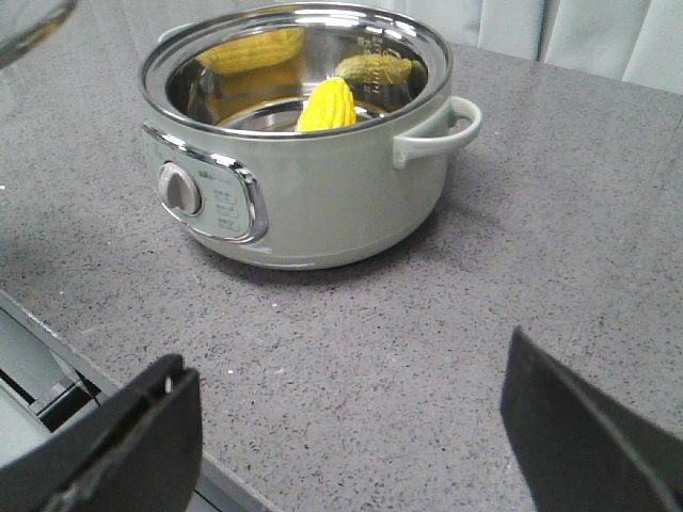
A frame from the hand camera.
Is the pot at column 275, row 196 within 30 millimetres of the gripper's line of approach? no
How far should the fingers shift up or down, in the wrist frame, to be in line with the corn at column 267, row 48 (mm)? Positive means up. 69
Which side of the fingers is the corn at column 267, row 48 on, and how far over (mm)? Use signs: + is right. -73
how much further forward from the fingertips to the corn at column 267, row 48
(Unit: mm) 428
tcp to the pot at column 275, row 196 along the approach axis, how far
(Unit: mm) 239
